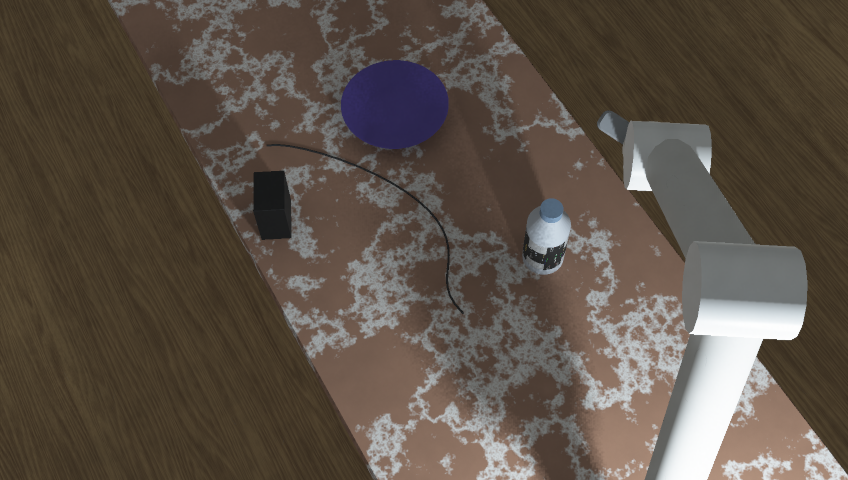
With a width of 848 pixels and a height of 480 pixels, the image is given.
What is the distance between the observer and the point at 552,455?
139.4 centimetres

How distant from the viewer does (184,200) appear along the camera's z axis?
2549 mm

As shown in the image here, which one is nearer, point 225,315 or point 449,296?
point 449,296

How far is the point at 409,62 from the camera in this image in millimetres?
1667

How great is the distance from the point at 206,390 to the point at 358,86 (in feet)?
3.105

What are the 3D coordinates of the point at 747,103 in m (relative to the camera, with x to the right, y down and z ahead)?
(0.796, -0.336, 2.664)

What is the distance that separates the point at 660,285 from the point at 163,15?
2.930 ft

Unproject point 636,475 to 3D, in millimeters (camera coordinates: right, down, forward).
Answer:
(271, 300, 1381)

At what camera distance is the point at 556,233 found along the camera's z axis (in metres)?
1.428

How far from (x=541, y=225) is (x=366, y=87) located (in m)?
0.400

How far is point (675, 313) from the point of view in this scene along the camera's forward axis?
4.878 feet

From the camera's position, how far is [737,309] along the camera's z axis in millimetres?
809

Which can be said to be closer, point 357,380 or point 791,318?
point 791,318

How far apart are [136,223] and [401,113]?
109.4cm

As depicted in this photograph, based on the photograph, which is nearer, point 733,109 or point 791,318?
point 791,318

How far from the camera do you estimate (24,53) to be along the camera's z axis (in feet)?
9.053

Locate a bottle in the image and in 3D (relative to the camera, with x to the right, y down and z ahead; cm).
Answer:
(546,237), at (16.2, -0.3, 143.0)

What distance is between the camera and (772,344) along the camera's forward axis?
2.362 metres
